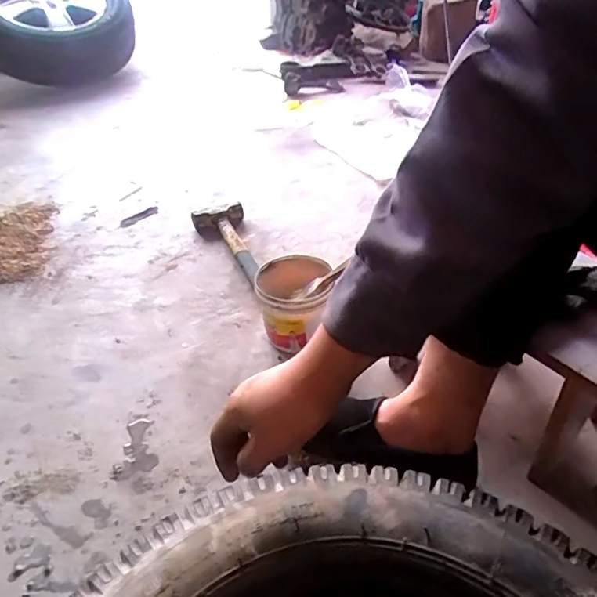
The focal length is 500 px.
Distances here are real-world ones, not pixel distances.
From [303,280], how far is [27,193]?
88.0cm

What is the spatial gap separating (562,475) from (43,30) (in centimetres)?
201.3

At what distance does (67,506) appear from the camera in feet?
1.999

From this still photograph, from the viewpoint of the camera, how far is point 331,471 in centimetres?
50.9

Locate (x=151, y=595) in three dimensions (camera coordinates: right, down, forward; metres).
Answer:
(-0.120, 0.243, 0.408)

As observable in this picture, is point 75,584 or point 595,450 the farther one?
point 595,450

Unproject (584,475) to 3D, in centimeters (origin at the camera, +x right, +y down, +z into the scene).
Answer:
(34.3, 21.2, 59.7)

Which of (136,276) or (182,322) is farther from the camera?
(136,276)

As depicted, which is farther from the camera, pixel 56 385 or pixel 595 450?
pixel 56 385

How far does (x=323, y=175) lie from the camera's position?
133.6 cm

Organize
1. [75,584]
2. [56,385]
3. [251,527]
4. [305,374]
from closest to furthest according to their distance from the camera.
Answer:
1. [305,374]
2. [251,527]
3. [75,584]
4. [56,385]

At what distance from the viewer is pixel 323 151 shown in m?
1.446

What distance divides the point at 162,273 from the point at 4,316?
289 millimetres

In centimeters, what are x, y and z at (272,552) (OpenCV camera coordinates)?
(-2.3, 22.0, 43.1)

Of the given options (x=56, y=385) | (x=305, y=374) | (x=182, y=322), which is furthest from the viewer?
(x=182, y=322)

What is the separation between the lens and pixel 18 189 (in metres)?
1.289

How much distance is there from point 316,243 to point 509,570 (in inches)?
28.82

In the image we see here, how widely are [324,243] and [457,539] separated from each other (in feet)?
2.272

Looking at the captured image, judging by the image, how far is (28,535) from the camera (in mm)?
582

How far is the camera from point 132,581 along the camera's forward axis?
420 millimetres

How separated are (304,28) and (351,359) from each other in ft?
7.853

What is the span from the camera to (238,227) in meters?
1.107

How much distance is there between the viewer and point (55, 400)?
732 mm
